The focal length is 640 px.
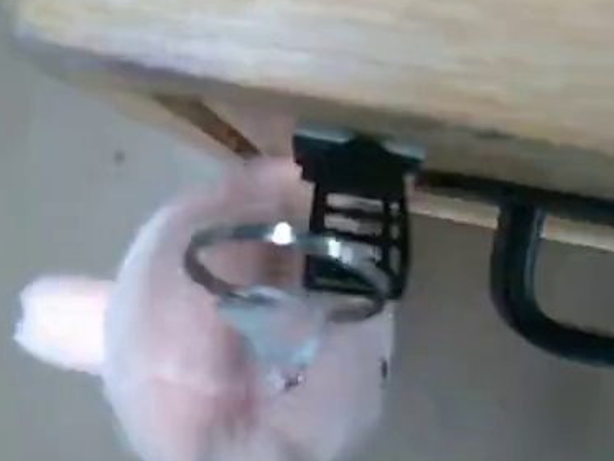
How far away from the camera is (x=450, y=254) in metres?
0.390

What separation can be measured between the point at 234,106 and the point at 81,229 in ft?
1.117

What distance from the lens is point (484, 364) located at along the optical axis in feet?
1.282

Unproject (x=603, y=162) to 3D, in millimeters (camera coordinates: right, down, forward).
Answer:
(31, -7, 67)

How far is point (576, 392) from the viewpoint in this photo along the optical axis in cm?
39.0

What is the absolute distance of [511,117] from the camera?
0.060 meters

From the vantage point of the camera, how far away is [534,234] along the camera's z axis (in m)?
0.134

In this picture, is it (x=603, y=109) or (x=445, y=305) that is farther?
(x=445, y=305)

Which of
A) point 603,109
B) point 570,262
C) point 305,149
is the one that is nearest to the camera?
point 603,109

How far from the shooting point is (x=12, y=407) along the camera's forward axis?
397mm

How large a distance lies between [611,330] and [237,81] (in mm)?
388

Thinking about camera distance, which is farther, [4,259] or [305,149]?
[4,259]

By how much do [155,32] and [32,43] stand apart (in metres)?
0.013

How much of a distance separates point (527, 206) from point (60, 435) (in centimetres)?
36.0

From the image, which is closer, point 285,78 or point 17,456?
point 285,78

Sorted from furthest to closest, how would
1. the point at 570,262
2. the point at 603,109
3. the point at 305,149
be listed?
the point at 570,262 → the point at 305,149 → the point at 603,109

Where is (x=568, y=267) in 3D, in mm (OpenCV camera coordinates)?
(160, 23, 389)

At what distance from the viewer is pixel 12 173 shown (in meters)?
0.395

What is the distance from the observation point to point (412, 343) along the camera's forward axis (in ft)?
1.284

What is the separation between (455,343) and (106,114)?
256mm

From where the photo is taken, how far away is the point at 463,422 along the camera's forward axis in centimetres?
39.2

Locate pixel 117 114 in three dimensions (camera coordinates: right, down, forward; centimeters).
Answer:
(-11.6, -7.0, 39.3)

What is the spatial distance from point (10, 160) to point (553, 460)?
387 millimetres
